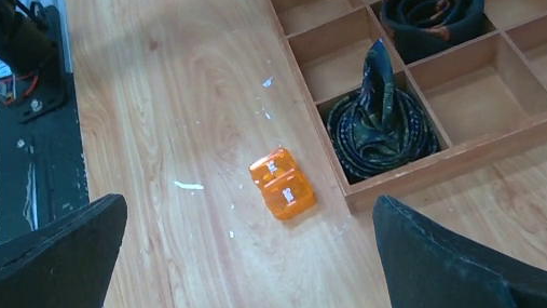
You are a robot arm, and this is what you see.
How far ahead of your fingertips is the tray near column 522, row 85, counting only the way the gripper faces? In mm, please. Approximately 182 millimetres.
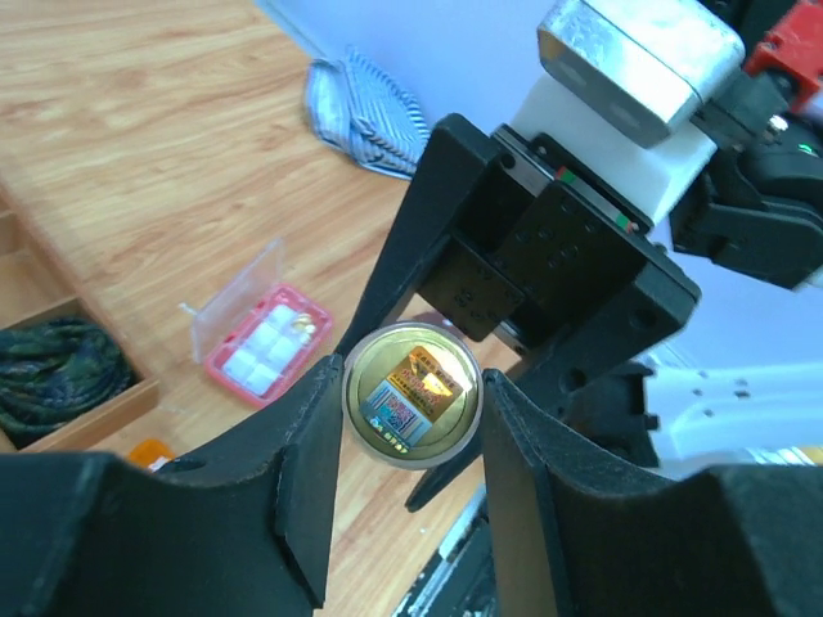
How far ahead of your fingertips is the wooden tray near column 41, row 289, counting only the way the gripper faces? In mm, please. Approximately 177 millimetres.
